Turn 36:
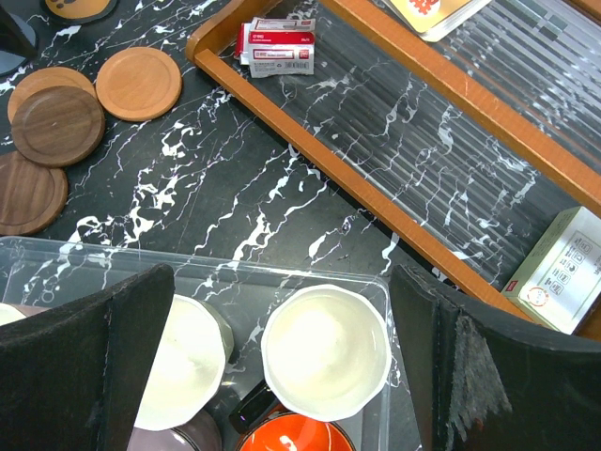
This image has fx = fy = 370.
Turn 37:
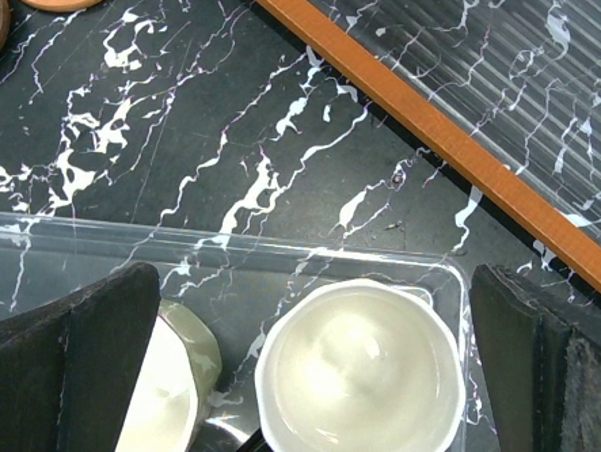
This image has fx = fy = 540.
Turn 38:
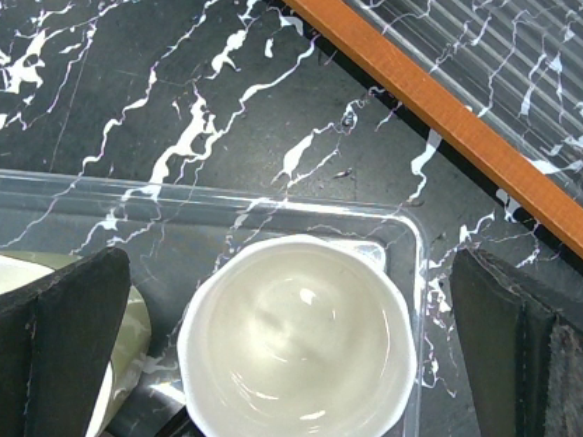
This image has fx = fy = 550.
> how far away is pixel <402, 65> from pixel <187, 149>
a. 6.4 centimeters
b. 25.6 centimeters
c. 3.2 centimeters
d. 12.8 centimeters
d
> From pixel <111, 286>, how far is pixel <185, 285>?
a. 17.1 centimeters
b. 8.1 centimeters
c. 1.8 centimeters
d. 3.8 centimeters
a
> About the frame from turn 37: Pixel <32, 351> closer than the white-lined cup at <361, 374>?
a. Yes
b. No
a
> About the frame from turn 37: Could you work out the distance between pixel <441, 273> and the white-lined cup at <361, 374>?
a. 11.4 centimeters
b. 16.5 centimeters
a
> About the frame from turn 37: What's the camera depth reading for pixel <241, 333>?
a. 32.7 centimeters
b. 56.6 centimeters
a
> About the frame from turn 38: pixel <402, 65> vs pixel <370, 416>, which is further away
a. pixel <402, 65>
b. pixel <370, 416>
a
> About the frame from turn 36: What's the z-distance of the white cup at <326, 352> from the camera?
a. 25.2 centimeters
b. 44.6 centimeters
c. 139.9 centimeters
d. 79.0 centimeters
a
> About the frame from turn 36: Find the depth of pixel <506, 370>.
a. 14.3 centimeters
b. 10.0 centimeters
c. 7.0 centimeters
c
